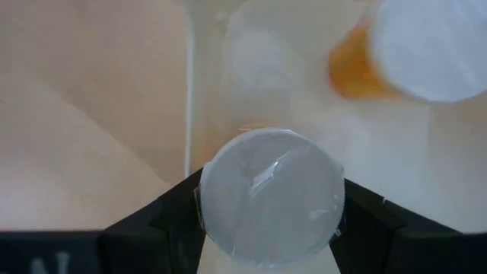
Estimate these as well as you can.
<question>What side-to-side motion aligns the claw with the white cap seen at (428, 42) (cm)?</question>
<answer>right 5.0</answer>
